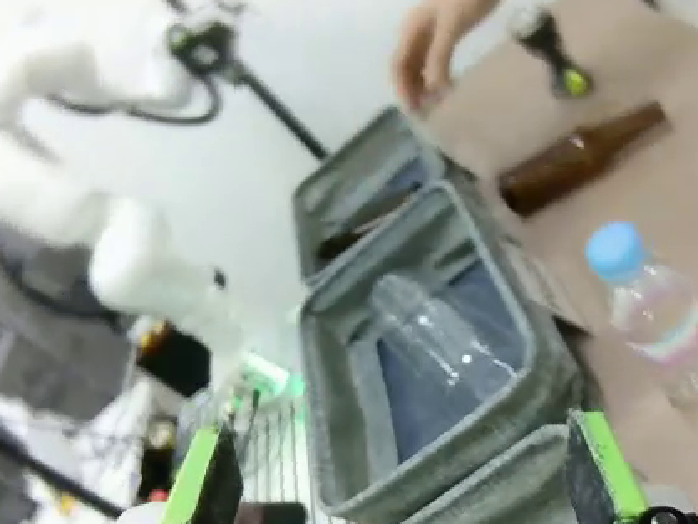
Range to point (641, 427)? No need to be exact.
Approx. 16 in

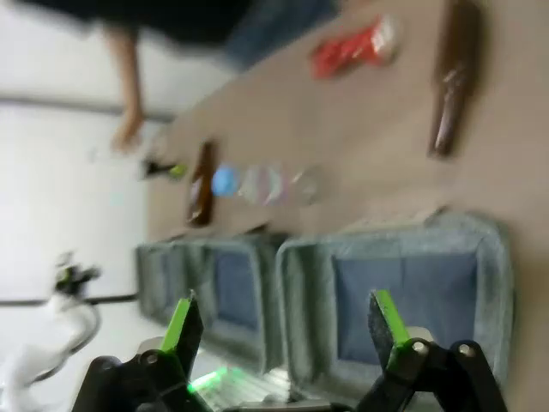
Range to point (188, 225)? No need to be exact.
Approx. 32 in

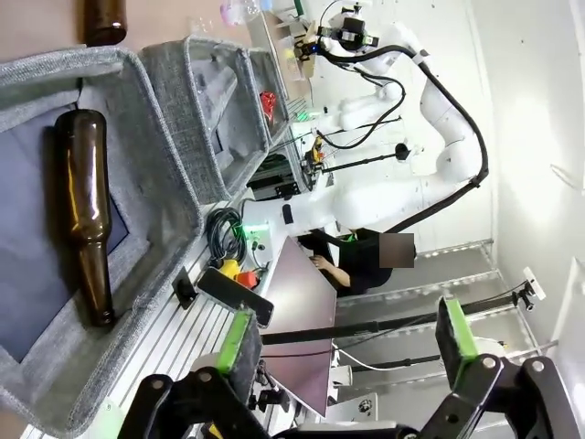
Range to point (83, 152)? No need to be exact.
Approx. 10 in

